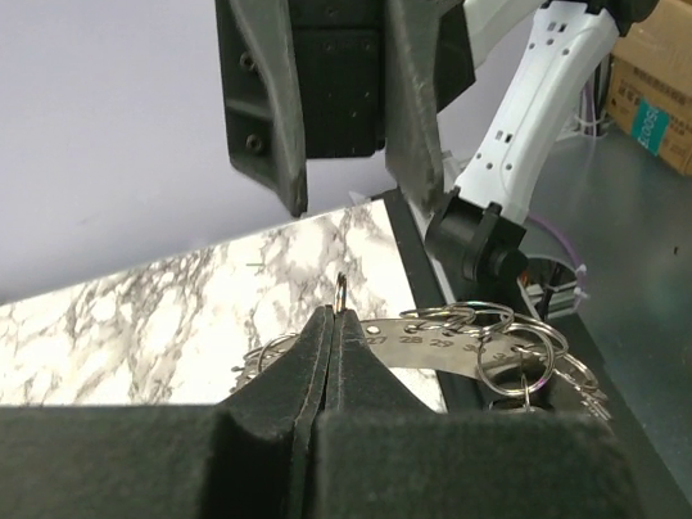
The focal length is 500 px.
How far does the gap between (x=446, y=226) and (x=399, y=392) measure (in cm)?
40.8

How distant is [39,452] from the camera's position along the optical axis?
3.2cm

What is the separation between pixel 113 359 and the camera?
2.169ft

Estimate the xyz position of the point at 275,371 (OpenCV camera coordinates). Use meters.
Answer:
(-0.013, 0.021, 0.095)

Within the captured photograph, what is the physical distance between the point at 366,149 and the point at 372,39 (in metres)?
0.043

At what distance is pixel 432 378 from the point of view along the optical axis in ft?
1.723

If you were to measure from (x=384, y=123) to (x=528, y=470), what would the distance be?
0.190 meters

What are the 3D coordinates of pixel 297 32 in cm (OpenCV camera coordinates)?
(-1.8, -8.6, 19.0)

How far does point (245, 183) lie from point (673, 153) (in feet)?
1.937

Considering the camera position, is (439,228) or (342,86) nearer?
(342,86)

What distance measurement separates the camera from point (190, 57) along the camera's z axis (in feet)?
2.089

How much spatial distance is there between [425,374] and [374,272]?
169 millimetres

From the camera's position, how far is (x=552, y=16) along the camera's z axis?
434 millimetres

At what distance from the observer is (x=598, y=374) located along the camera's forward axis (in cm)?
47.8

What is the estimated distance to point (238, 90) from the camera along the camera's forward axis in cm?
18.8

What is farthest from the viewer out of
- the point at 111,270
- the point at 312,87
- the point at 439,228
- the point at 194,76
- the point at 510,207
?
the point at 111,270

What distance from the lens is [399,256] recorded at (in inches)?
26.20

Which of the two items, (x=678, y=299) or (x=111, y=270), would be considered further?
(x=111, y=270)

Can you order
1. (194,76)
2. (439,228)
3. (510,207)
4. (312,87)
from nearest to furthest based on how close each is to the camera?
(312,87)
(510,207)
(439,228)
(194,76)

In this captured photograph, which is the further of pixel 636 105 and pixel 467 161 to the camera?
pixel 467 161

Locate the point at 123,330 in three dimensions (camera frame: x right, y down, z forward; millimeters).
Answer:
(-305, 98, 695)

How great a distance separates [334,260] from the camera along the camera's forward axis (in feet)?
2.264

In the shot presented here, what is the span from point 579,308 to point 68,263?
0.769m
